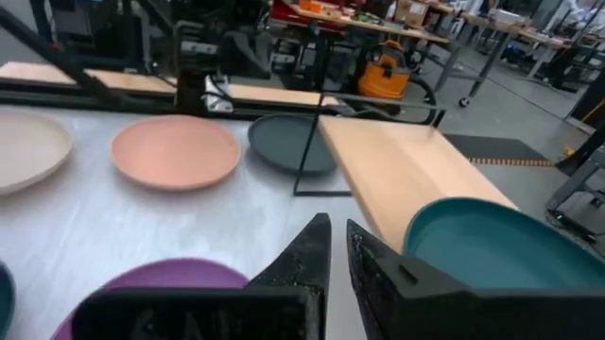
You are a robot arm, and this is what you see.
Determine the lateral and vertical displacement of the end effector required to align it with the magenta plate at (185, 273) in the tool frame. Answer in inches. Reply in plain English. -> The alignment correction needed for the magenta plate at (185, 273) in the end effector's frame is 5.4in left and 6.4in down.
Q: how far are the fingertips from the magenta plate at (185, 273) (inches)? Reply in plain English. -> The distance from the fingertips to the magenta plate at (185, 273) is 10.8in.
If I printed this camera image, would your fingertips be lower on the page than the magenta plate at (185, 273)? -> No.
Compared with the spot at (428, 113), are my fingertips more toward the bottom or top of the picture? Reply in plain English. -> The fingertips are nearer the bottom of the picture than the spot at (428, 113).
